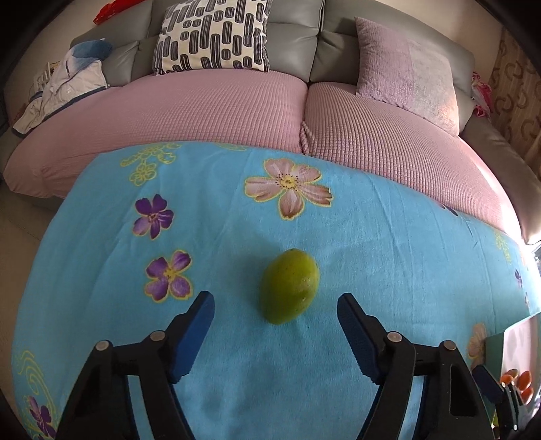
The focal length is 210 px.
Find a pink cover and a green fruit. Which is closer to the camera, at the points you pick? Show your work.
Pink cover: at (378, 138), depth ≈ 30.5 cm
Green fruit: at (290, 281), depth ≈ 12.7 cm
Compare the depths: 12.7 < 30.5
Closer: green fruit
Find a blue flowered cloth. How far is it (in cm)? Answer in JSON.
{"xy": [155, 225], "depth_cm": 16.1}
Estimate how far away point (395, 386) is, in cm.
4.6
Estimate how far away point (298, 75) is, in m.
0.570
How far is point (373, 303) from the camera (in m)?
0.151
